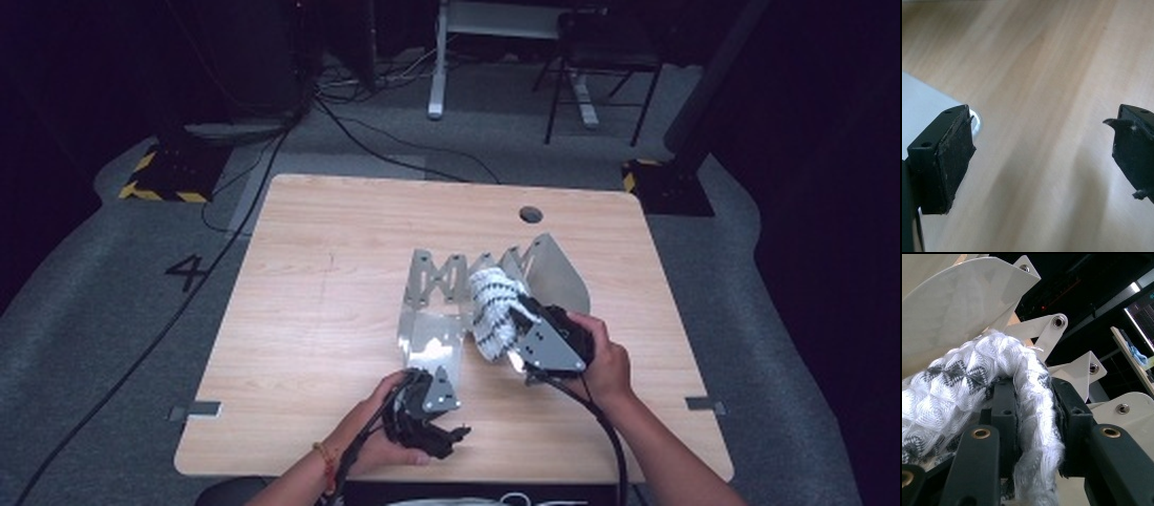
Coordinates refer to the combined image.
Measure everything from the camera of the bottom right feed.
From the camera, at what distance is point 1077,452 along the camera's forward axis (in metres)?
0.077

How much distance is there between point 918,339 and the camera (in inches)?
5.29

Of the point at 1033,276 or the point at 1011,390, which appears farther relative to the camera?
the point at 1033,276

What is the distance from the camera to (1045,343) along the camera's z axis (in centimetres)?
17.6

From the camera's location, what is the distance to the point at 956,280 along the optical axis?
0.108m

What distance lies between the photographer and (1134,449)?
6.3 centimetres

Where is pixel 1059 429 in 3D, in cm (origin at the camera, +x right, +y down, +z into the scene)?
(1.1, 1.7, 8.0)

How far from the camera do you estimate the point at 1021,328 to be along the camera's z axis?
18.3 cm

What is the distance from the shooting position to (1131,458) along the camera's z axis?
6.0cm

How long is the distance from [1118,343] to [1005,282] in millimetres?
1480

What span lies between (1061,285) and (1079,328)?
391 millimetres

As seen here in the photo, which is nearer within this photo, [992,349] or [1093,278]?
[992,349]

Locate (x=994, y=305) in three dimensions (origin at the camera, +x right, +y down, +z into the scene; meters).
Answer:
(-0.023, -0.053, 0.159)

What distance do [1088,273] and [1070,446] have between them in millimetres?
2024

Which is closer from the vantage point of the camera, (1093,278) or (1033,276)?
(1033,276)

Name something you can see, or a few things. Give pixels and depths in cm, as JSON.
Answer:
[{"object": "cloth", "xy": [947, 396], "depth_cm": 9.2}]

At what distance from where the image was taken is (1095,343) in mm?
1871

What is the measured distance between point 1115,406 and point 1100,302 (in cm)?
183.6
